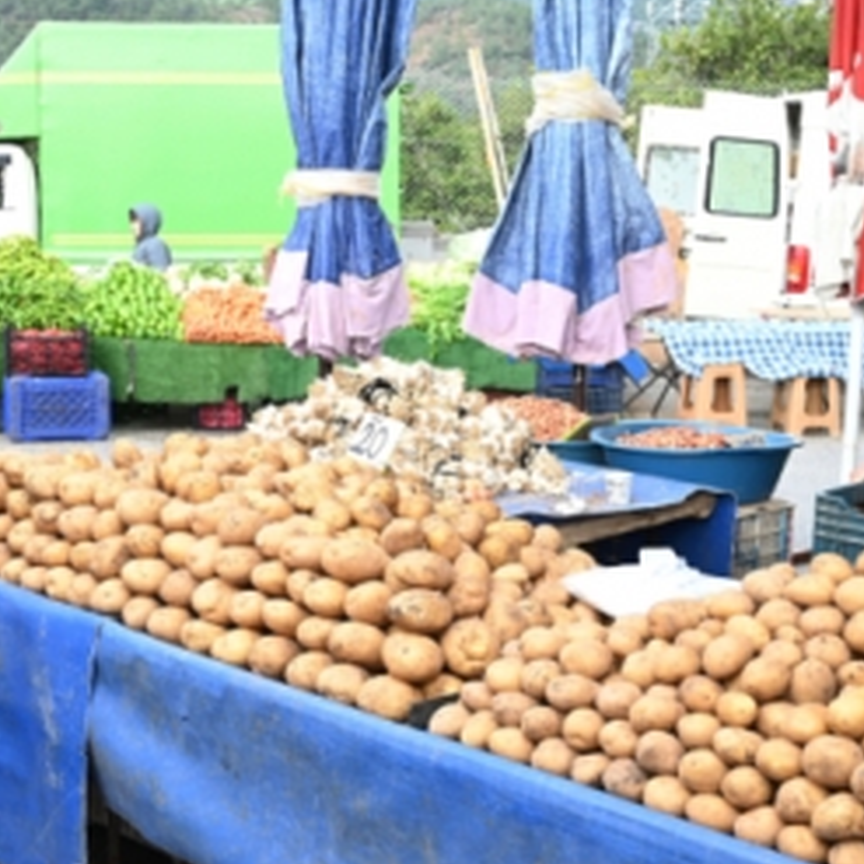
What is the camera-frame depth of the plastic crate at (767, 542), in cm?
538.7
